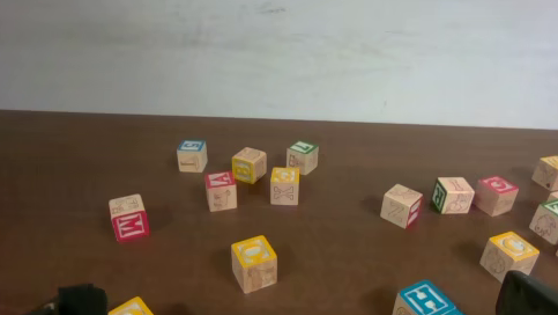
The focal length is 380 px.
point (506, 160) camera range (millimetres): 521
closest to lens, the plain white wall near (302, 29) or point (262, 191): point (262, 191)
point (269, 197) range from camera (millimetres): 439
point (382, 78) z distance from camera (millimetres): 596
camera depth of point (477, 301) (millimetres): 305
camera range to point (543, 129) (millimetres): 620
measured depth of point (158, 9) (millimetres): 569
